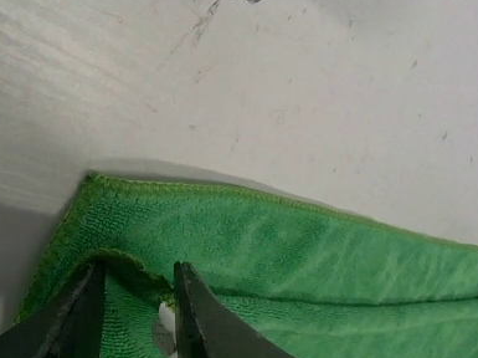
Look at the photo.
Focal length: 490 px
What is the distance that the fingertips are from the green towel seen at (348, 290)? A rough figure will do. Reply in plain English.
Answer:
Roughly 178 mm.
